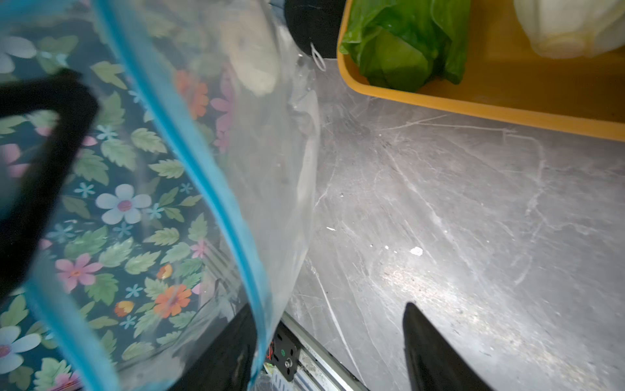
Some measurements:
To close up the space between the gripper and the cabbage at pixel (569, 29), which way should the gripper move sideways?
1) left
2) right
2

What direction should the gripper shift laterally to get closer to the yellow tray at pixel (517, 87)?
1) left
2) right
2

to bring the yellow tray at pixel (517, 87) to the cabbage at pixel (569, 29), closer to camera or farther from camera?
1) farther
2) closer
2

